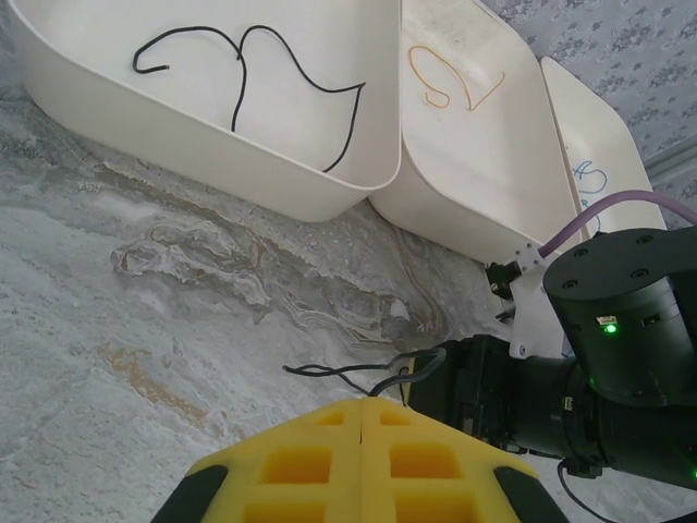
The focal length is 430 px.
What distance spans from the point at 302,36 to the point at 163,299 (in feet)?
1.026

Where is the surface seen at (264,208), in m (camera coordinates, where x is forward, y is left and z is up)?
(0.335, 0.070, 0.042)

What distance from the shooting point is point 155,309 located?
261 mm

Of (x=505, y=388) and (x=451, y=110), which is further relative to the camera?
(x=451, y=110)

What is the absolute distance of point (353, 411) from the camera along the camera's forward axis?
0.083 meters

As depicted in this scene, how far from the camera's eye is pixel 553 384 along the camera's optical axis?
238 mm

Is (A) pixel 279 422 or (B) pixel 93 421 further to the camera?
(A) pixel 279 422

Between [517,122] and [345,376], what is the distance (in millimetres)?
451

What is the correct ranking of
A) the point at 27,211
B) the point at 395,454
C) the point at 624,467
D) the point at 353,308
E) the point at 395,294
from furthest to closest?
the point at 395,294 > the point at 353,308 > the point at 27,211 > the point at 624,467 > the point at 395,454

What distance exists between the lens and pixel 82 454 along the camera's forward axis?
0.215 meters

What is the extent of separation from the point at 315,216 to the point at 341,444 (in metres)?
0.270

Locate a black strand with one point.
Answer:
(241, 92)

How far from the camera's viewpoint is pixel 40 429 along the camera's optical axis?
21.0 cm

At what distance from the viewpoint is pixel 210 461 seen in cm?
6.5

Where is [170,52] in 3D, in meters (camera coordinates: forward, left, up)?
(0.338, 0.146, 0.167)

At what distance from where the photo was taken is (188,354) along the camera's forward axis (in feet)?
0.863

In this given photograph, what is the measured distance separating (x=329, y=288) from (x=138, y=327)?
14.2 cm

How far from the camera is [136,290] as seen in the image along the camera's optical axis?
259 mm
